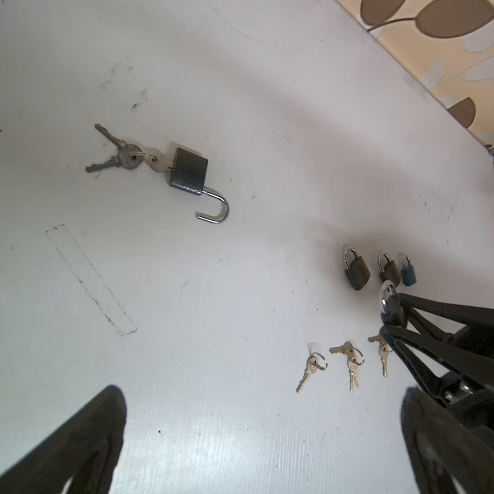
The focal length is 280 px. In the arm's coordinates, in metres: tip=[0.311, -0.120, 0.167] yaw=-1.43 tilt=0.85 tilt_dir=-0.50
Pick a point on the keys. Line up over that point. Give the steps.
Keys: at (132, 157)
Spot straight below the gripper: (150, 345)
Gap right in the image ≈ -0.025 m
Gap up in the image ≈ 0.141 m
Image right, in the arm's axes = (cos(yaw), sin(yaw)) = (cos(-1.43), sin(-1.43)) = (0.140, -0.990)
Image up, in the arm's axes = (-sin(yaw), cos(yaw)) = (0.990, 0.140)
Move = gap right × image right + gap up × image up = -0.025 × (0.140, -0.990) + 0.141 × (0.990, 0.140) = (0.136, 0.044) m
New position = tip + move = (0.311, -0.120) + (0.136, 0.044) = (0.447, -0.076) m
Length of the move = √(0.136² + 0.044²) = 0.143 m
Lined up to begin with (within 0.02 m)? 0.143 ≥ 0.02, so no
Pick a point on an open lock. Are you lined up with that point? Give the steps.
Open lock: at (188, 173)
Spot straight below the gripper: (150, 345)
Gap right in the image ≈ 0.018 m
Gap up in the image ≈ 0.134 m
Image right, in the arm's axes = (cos(yaw), sin(yaw)) = (cos(-1.43), sin(-1.43)) = (0.140, -0.990)
Image up, in the arm's axes = (-sin(yaw), cos(yaw)) = (0.990, 0.140)
Move = gap right × image right + gap up × image up = 0.018 × (0.140, -0.990) + 0.134 × (0.990, 0.140) = (0.135, 0.001) m
New position = tip + move = (0.311, -0.120) + (0.135, 0.001) = (0.446, -0.119) m
Length of the move = √(0.135² + 0.001²) = 0.135 m
Lined up (within 0.02 m)? 0.135 ≥ 0.02, so no
